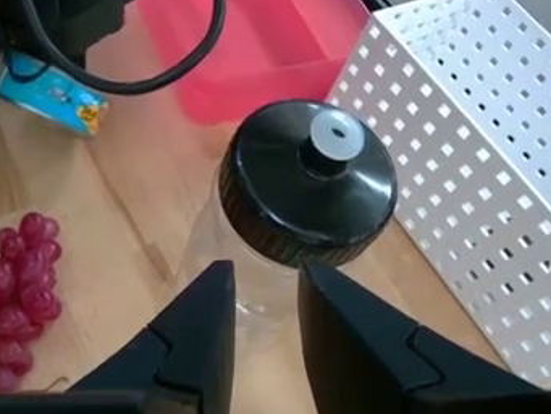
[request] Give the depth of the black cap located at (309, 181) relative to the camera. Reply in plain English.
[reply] Around 19.0 cm.
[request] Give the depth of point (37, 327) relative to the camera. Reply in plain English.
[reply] Around 30.7 cm.
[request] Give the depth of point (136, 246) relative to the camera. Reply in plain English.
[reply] Around 38.1 cm.
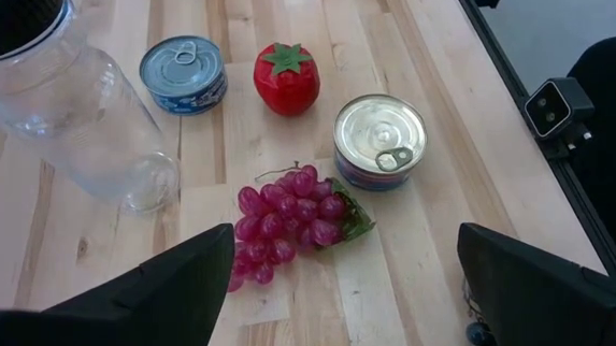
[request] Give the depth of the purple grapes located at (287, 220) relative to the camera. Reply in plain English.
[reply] Around 27.4 cm.
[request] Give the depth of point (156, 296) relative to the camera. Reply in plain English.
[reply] Around 6.4 cm.
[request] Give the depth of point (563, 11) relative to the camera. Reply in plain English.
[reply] Around 170.0 cm.
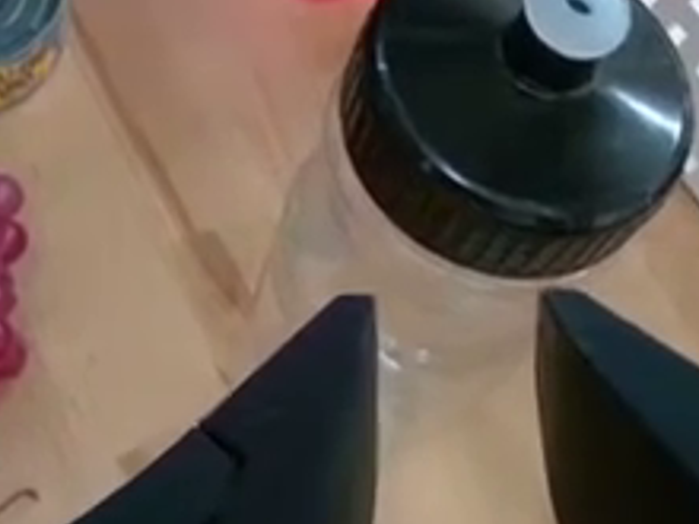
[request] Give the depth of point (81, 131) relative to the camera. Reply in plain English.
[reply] Around 39.7 cm.
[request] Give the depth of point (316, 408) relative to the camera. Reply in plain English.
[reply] Around 7.9 cm.
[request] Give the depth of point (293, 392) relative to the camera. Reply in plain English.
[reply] Around 8.1 cm.
